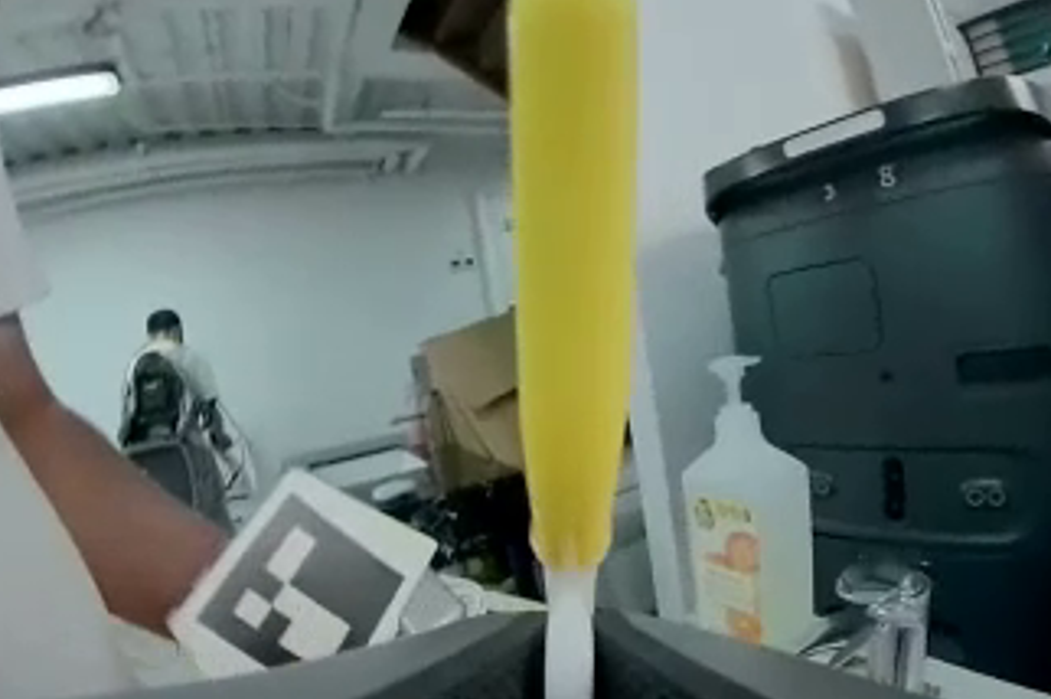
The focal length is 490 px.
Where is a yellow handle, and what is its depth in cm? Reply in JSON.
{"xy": [572, 187], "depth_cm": 7.2}
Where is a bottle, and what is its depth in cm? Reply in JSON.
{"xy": [749, 491], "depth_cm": 37.1}
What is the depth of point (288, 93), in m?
2.537
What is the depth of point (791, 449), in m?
0.705
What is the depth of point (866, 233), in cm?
57.0
